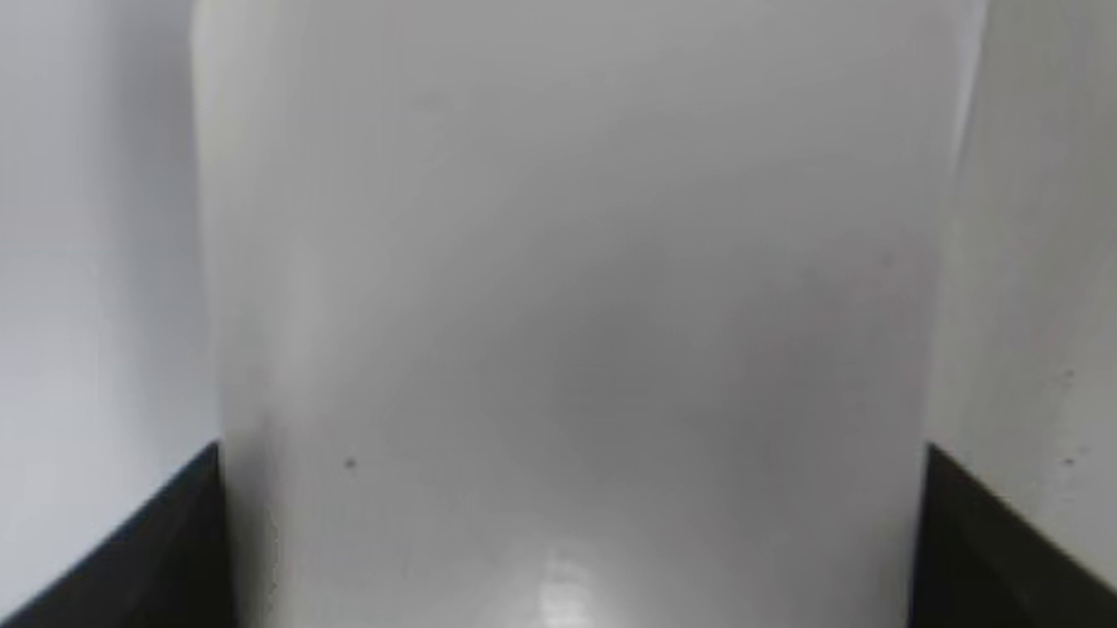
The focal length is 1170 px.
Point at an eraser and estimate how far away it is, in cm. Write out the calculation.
Pixel: (571, 384)
Endpoints: (221, 371), (926, 371)
Span in the image = 926 - 221 = 705 px
Real span: about 5.9 cm
Distance from the camera = focal length * real span / span in the image = 1170 * 5.9 / 705 = 9.8 cm
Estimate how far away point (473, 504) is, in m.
0.101
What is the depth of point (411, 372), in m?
0.098
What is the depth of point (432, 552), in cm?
10.2
